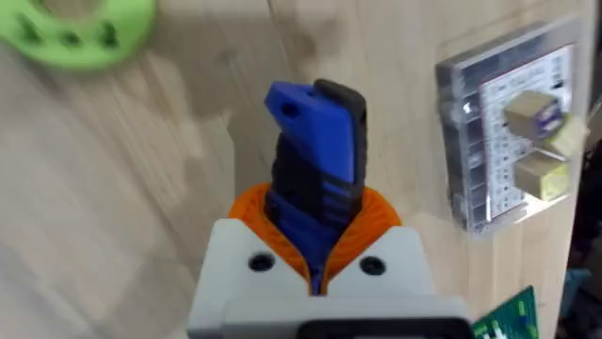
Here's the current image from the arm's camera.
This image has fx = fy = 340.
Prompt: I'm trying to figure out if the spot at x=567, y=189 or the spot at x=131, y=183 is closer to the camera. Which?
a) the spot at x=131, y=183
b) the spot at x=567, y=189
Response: a

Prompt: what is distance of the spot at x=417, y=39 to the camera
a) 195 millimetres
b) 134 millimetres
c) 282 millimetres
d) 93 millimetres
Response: c

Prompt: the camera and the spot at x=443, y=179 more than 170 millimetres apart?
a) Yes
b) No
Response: a

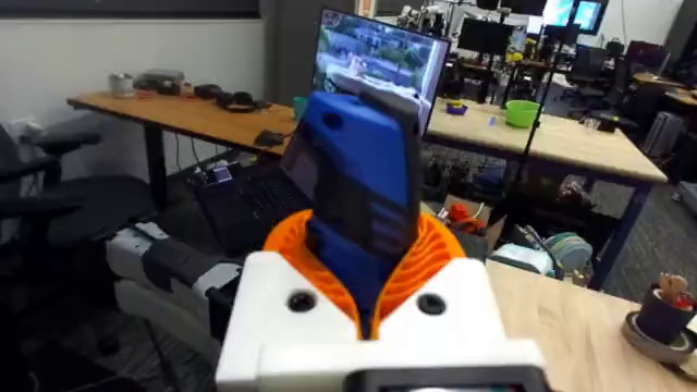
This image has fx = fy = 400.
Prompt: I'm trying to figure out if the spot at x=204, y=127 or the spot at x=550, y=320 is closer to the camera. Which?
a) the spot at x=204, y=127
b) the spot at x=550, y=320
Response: b

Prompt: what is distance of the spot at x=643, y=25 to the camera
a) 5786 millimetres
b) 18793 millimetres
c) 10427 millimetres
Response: a

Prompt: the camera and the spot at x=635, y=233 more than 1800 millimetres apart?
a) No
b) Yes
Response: b

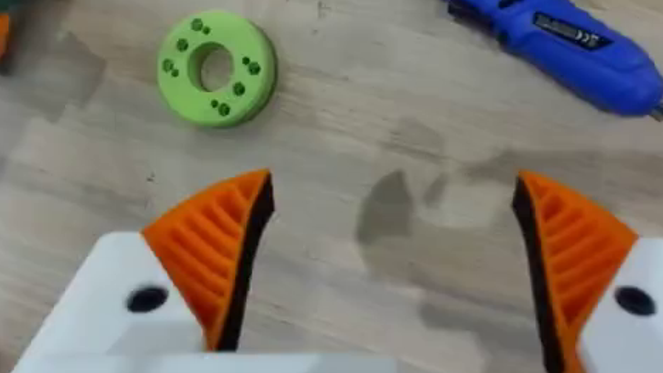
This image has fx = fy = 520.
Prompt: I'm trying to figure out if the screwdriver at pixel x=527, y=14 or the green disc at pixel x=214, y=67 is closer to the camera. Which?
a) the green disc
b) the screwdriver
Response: b

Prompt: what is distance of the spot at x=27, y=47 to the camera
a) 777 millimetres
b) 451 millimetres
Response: b

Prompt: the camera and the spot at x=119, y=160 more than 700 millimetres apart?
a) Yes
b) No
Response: b

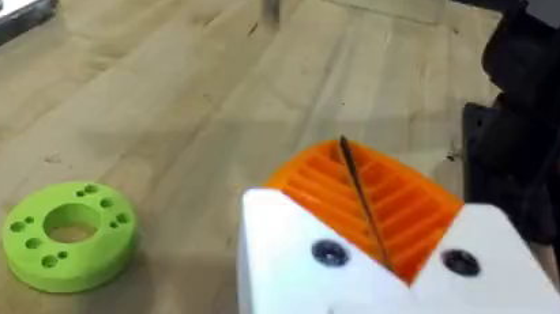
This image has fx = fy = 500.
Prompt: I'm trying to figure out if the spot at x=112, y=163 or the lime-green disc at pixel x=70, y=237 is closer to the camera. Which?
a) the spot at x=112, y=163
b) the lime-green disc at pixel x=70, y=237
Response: b

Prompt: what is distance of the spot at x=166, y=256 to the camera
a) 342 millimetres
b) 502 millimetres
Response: a

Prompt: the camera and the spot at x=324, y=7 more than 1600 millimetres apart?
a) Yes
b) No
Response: b

